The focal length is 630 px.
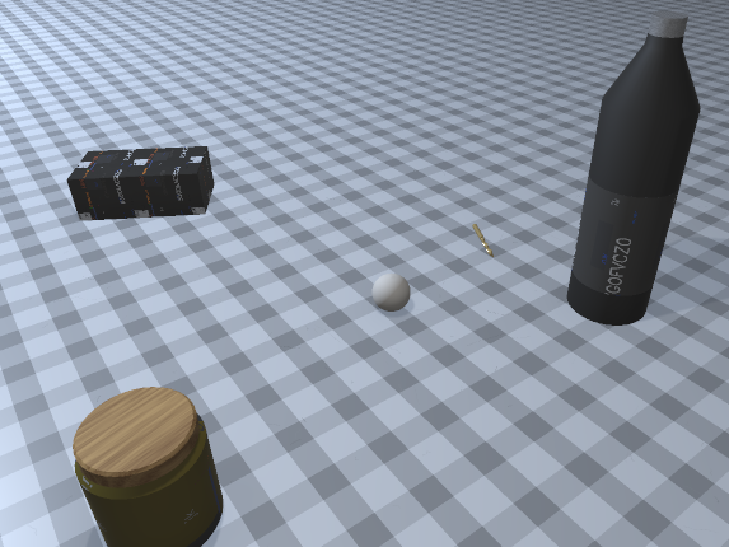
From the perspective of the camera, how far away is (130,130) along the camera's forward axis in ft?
3.904

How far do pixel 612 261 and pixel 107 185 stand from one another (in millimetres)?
657

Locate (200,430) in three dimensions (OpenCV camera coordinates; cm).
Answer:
(-11.6, 11.2, 45.9)

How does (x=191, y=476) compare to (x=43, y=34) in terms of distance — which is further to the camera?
(x=43, y=34)

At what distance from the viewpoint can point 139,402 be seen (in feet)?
1.516

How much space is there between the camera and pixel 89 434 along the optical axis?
43.9 centimetres

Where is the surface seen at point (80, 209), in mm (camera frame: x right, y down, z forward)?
(-389, -89, 895)

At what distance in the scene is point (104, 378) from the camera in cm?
63.7

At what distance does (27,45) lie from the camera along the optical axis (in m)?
1.718

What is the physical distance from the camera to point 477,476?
52.0cm

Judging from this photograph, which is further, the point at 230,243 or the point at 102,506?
the point at 230,243

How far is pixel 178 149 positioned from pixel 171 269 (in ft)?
0.765

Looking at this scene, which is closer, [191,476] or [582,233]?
[191,476]

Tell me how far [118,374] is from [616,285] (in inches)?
20.15

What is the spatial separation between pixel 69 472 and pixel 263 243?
1.242 ft

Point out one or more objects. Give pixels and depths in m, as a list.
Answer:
- ball (391, 291): 0.682 m
- box (141, 183): 0.879 m
- jar (149, 476): 0.418 m
- bottle (635, 177): 0.579 m

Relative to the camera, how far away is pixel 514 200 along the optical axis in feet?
3.019

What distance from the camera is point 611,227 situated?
616mm
